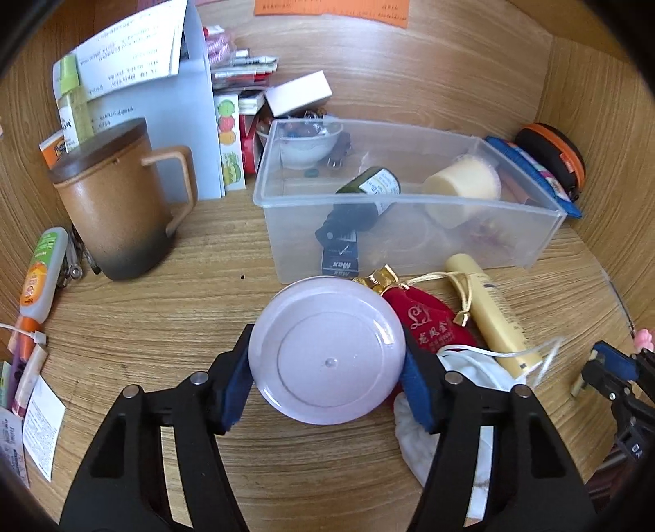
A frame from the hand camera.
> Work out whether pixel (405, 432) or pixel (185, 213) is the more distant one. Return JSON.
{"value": "pixel (185, 213)"}
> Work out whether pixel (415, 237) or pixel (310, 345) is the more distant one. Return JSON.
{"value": "pixel (415, 237)"}
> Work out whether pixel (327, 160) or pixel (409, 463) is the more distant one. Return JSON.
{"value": "pixel (327, 160)"}
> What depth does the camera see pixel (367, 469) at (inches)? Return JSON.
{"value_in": 3.8}
